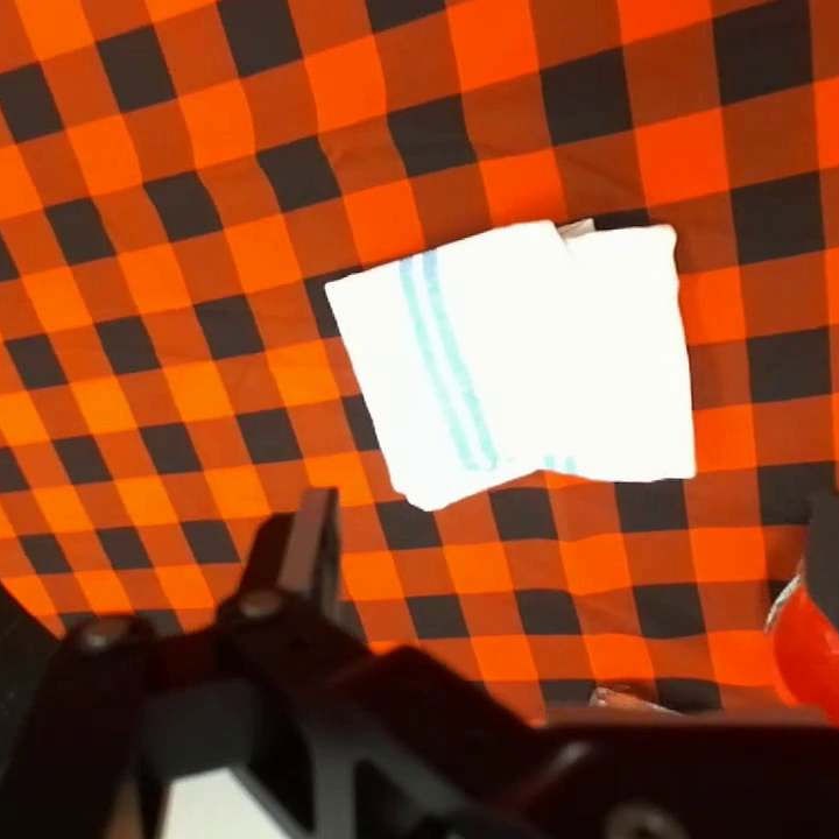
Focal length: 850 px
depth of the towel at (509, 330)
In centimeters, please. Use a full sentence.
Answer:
The towel at (509, 330) has a depth from the camera of 46.7 centimeters.
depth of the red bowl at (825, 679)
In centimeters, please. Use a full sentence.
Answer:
The red bowl at (825, 679) has a depth from the camera of 52.7 centimeters.
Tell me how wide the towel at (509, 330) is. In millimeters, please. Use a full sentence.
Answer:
Side to side, the width of the towel at (509, 330) is about 187 millimeters.
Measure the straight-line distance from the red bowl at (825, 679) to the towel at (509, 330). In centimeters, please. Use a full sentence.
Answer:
The distance separating the red bowl at (825, 679) and the towel at (509, 330) is roughly 29.7 centimeters.
